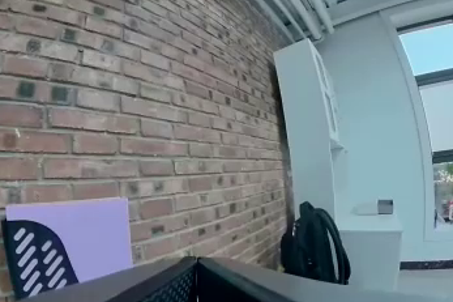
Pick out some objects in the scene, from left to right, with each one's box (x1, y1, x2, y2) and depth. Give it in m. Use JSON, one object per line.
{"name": "purple board", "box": [4, 199, 133, 298], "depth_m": 0.288}
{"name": "black backpack", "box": [281, 201, 351, 285], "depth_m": 0.719}

